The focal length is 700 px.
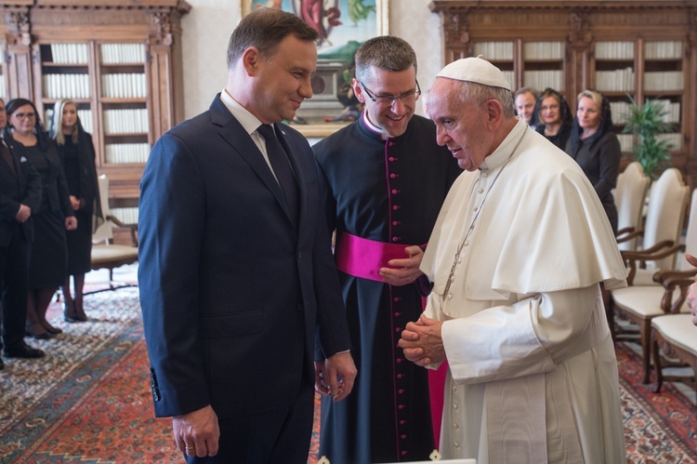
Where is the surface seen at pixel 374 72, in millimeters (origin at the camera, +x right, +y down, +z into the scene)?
(81, -504, 2225)

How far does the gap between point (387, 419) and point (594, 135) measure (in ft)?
10.8

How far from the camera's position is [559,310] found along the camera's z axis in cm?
157

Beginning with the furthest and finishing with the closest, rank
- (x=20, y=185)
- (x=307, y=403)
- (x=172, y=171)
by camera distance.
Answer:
(x=20, y=185)
(x=307, y=403)
(x=172, y=171)

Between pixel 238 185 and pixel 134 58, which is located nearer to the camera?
pixel 238 185

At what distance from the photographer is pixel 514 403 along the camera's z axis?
5.64 ft

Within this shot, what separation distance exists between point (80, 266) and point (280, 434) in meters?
4.48

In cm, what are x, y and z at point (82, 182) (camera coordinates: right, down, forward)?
(-217, -40, 573)

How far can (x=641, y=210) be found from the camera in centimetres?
518

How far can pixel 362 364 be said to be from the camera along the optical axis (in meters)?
2.45

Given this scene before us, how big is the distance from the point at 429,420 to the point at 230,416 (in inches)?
41.0

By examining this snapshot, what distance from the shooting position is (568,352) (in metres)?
1.66

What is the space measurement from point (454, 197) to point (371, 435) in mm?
905

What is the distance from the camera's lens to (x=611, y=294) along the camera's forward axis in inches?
176

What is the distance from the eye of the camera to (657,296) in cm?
414

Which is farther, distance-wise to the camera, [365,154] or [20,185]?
[20,185]

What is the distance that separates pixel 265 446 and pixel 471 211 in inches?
32.2

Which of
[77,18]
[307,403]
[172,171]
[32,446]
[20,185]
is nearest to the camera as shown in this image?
[172,171]

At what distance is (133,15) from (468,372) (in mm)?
7333

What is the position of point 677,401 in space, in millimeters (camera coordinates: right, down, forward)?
(1766, 909, 3770)

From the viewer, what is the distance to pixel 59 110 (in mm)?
5621

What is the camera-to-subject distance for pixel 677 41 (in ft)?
27.2

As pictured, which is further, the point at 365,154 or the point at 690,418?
the point at 690,418
